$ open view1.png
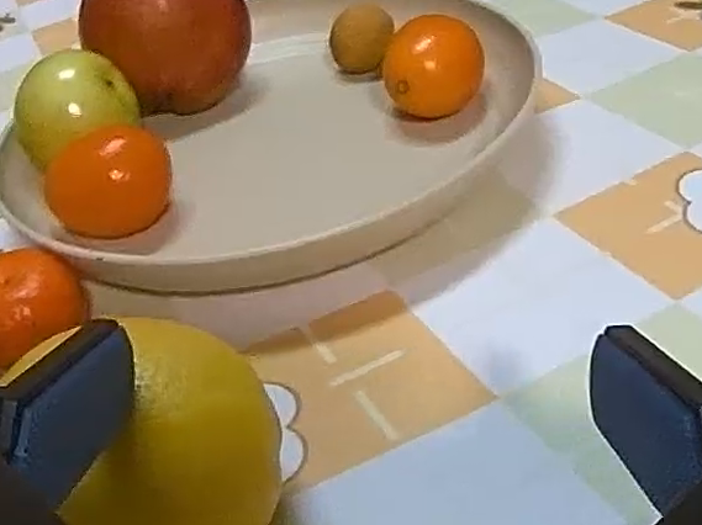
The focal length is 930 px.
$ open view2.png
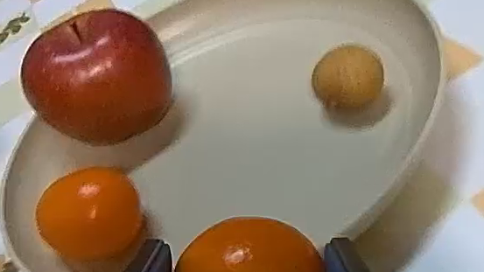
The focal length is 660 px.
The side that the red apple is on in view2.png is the left.
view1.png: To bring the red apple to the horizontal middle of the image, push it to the right.
